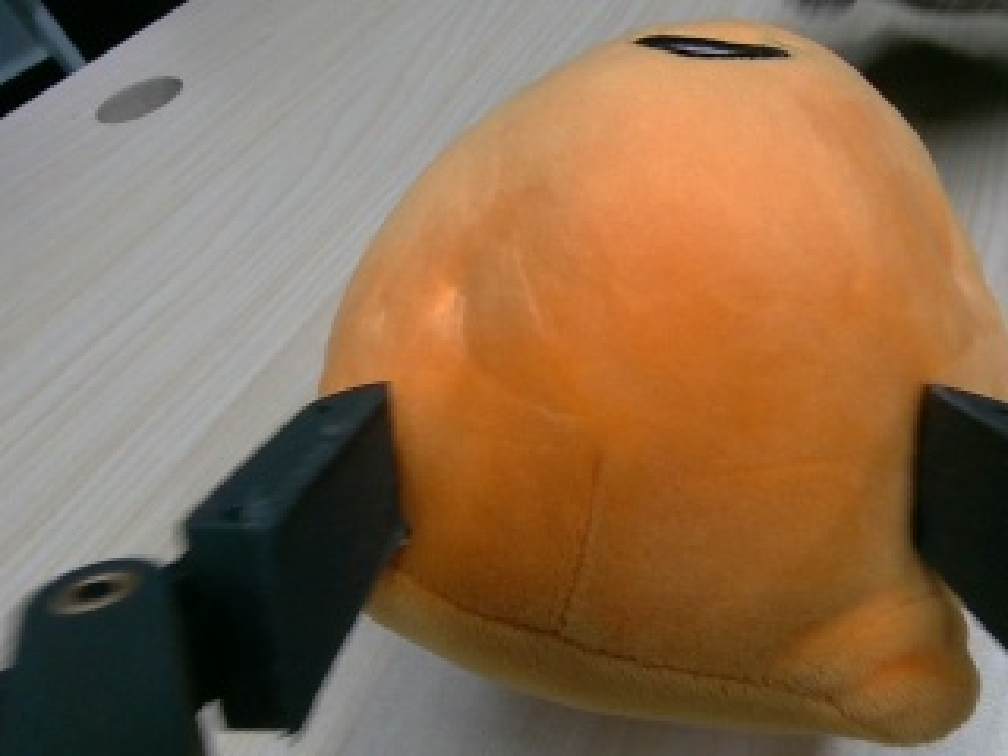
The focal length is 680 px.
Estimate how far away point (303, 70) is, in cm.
38.3
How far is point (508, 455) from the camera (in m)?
0.087
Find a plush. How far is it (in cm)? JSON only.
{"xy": [669, 297], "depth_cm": 8.2}
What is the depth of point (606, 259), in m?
0.083
